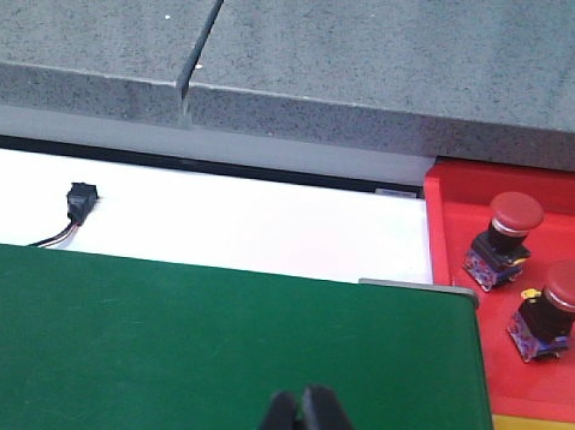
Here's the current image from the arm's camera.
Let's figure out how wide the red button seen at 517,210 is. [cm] Somewhere near 3.8 cm.
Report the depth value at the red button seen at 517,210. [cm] 43.1 cm from the camera.
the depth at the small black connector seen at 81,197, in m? Approximately 0.506 m.
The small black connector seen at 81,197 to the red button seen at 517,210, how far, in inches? Best guess: 14.0 in.
